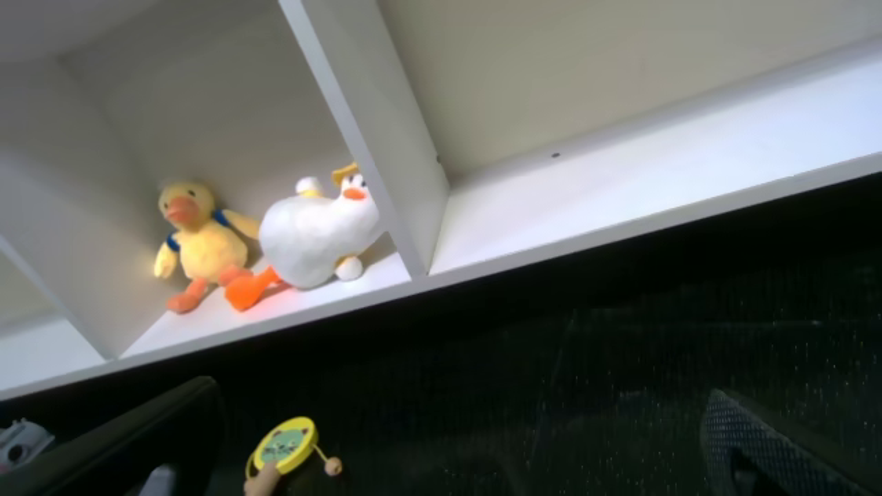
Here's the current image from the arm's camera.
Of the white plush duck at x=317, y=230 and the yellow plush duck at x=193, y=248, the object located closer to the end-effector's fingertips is the white plush duck.
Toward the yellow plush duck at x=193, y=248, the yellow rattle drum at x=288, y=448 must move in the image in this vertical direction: up.
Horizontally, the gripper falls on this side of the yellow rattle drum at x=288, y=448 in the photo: right
